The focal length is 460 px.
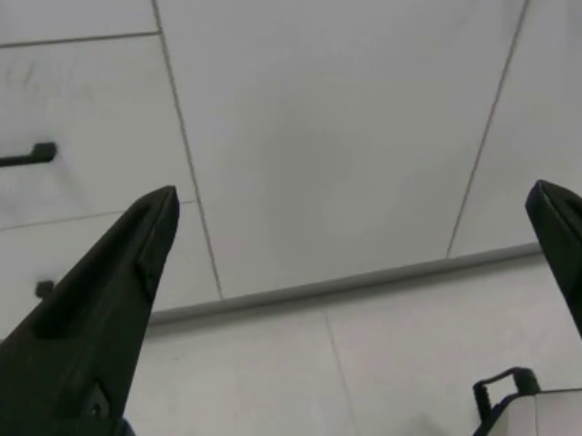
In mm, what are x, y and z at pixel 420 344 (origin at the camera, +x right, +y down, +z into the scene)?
(226, 223, 786)

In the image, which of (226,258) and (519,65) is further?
(226,258)

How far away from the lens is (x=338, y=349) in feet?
2.580

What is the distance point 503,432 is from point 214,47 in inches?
19.81

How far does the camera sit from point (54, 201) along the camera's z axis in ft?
1.858

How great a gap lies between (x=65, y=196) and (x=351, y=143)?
350 millimetres

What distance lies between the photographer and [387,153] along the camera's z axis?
60.1 centimetres

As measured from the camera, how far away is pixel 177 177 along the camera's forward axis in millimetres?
572

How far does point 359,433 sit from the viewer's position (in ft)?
2.266

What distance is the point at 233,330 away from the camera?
81.5cm

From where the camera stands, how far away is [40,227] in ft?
1.930

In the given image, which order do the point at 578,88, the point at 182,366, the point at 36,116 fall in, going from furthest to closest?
1. the point at 182,366
2. the point at 578,88
3. the point at 36,116

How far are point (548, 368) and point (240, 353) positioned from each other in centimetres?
52.7

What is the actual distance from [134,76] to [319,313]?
20.42 inches

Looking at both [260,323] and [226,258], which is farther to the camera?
[260,323]

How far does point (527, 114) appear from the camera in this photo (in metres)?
0.600

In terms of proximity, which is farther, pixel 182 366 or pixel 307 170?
pixel 182 366

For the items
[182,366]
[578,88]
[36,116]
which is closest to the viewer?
[36,116]

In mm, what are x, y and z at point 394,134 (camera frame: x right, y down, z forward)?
(133, -106, 584)

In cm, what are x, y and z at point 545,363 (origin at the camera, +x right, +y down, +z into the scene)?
(43.9, 25.1, 75.4)

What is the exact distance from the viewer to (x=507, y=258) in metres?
0.898

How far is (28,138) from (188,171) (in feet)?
0.551

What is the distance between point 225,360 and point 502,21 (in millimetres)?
640
